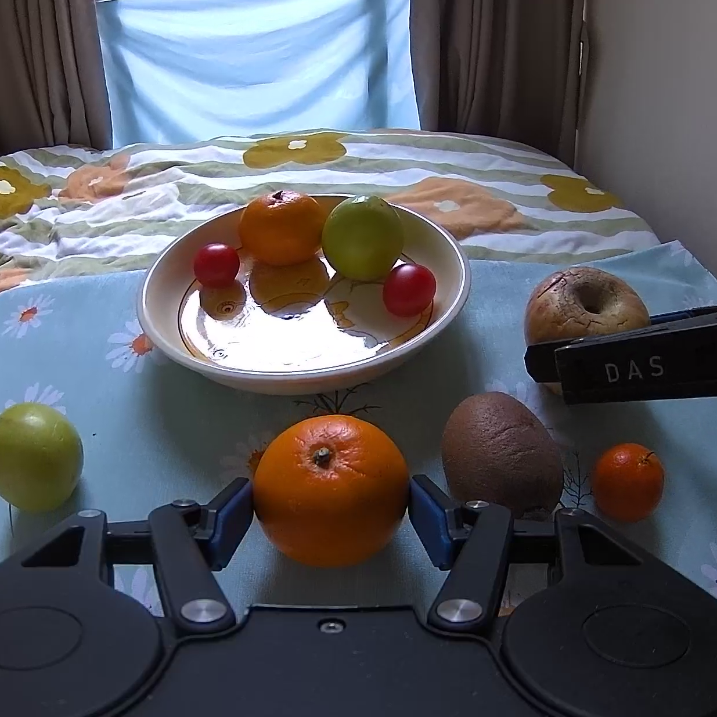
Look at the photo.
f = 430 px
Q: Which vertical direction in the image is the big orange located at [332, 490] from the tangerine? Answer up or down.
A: down
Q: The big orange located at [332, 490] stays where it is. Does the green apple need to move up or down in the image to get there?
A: down
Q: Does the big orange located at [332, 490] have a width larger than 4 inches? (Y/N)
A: N
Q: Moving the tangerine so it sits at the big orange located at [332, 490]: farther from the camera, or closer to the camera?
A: closer
